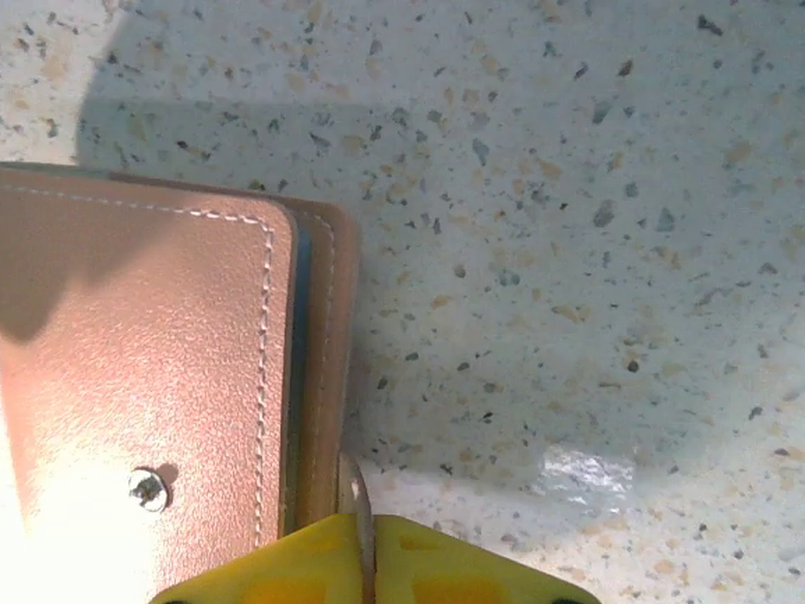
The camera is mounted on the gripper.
Along the approach axis only, how far from the fingertips to the holder near x=136, y=349? Use a full sentence. -> The forward offset of the holder near x=136, y=349 from the gripper's fingertips along the gripper's axis is 0.9 cm.
To point the jaws dead-on at the holder near x=136, y=349, how much should they move horizontally and vertically in the tool frame? Use a full sentence. -> The planar move that aligns the end effector with the holder near x=136, y=349 is 3.7 cm left and 3.2 cm up.
How far do I shift left or right to line up with the thin pale sheet near x=356, y=488? Use a full sentence. -> The sideways correction needed to align the end effector with the thin pale sheet near x=356, y=488 is 0.2 cm left.
Given the wrist camera frame, should the end effector be moved up or down to point directly at the thin pale sheet near x=356, y=488? Use a full sentence. -> Aiming the end effector at the thin pale sheet near x=356, y=488 requires, in the camera image, a move up.
